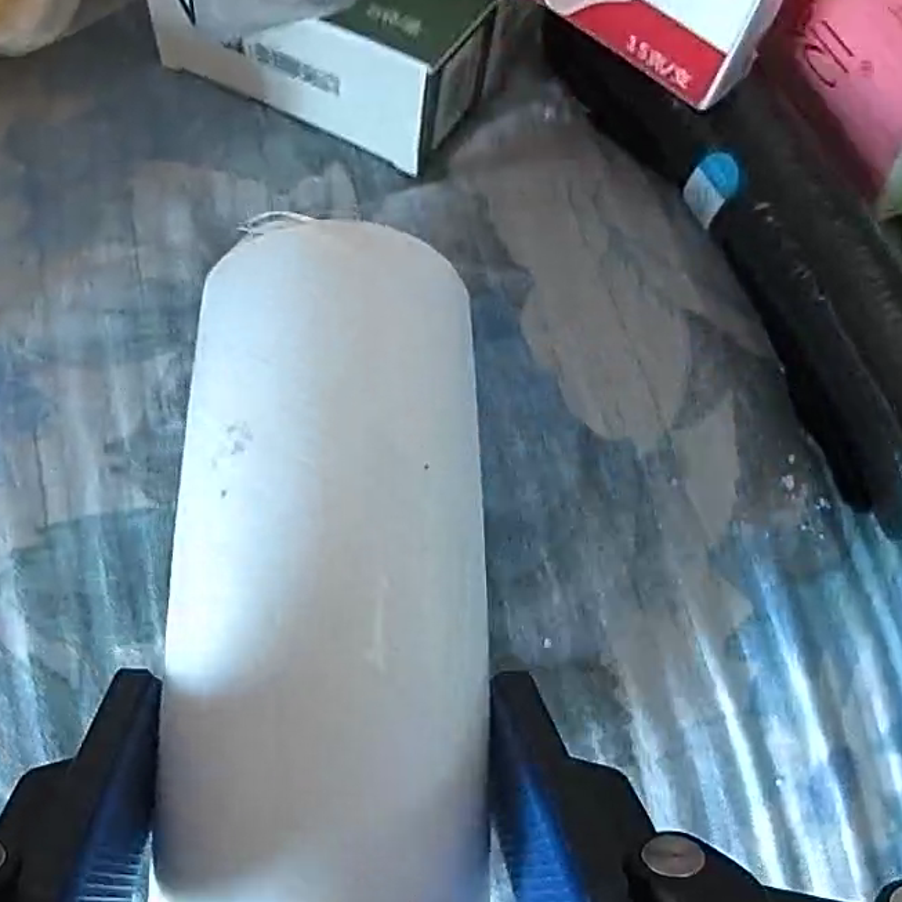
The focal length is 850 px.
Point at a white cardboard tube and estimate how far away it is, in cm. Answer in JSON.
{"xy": [322, 745], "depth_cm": 9.1}
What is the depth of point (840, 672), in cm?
13.1
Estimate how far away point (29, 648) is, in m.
0.14
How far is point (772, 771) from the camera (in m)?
0.12
